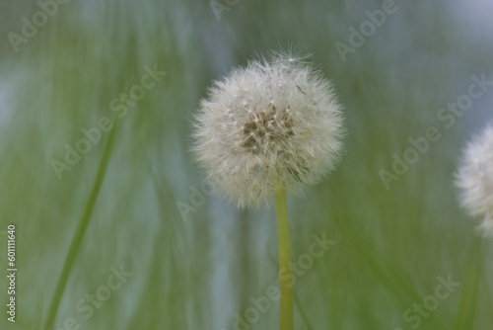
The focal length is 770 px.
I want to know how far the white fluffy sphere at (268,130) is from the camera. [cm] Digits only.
21.5

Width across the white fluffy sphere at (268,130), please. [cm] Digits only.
4.3

